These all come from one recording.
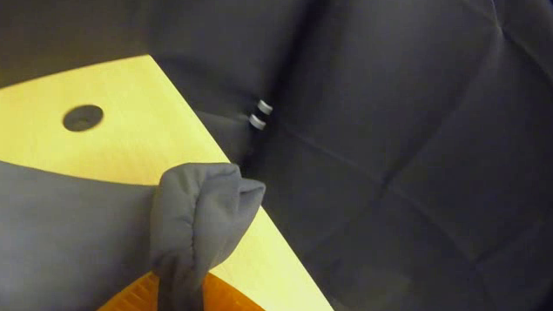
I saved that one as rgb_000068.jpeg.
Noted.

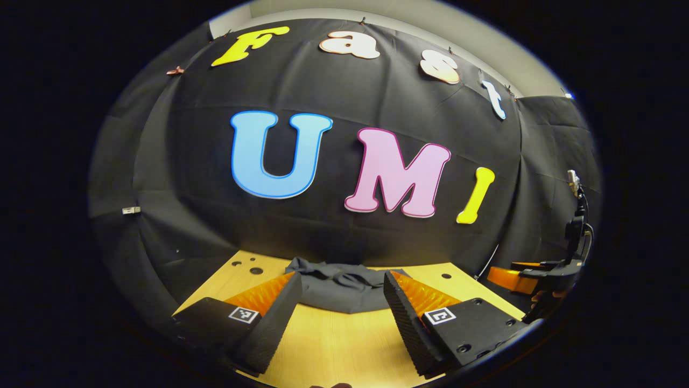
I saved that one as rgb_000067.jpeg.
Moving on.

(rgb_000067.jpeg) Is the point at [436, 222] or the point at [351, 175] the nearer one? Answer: the point at [351, 175]
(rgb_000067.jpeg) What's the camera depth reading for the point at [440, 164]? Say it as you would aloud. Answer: five hundred ten millimetres
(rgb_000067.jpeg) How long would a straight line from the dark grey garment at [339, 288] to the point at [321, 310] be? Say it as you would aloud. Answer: one hundred twenty millimetres
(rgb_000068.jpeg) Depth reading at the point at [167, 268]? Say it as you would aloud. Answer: one hundred twenty-eight millimetres
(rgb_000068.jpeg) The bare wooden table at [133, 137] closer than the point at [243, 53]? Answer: yes
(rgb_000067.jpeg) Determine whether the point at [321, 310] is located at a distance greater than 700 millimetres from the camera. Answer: no
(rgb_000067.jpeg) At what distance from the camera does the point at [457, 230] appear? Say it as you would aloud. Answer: six hundred twenty-five millimetres
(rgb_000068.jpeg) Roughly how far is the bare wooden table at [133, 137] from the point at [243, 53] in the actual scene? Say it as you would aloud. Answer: three hundred eight millimetres
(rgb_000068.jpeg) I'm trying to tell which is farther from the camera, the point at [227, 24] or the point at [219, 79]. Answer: the point at [219, 79]
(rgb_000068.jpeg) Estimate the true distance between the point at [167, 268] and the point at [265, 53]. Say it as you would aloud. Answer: four hundred eighty-seven millimetres
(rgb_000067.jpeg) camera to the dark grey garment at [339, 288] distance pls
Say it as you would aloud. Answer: five hundred seven millimetres
